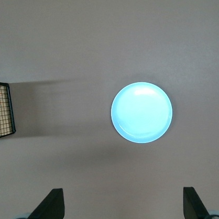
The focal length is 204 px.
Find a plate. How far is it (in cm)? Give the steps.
Pixel: (141, 113)
Opposite edges: (110, 113), (172, 113)
Span in pixels = 172 - 110 = 62 px
True span ≈ 18.8 cm
Distance = focal length · true span / span in pixels = 204 · 18.8 / 62 = 61.9 cm
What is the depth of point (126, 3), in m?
0.59
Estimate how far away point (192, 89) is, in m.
0.62
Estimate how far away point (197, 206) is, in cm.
11.9
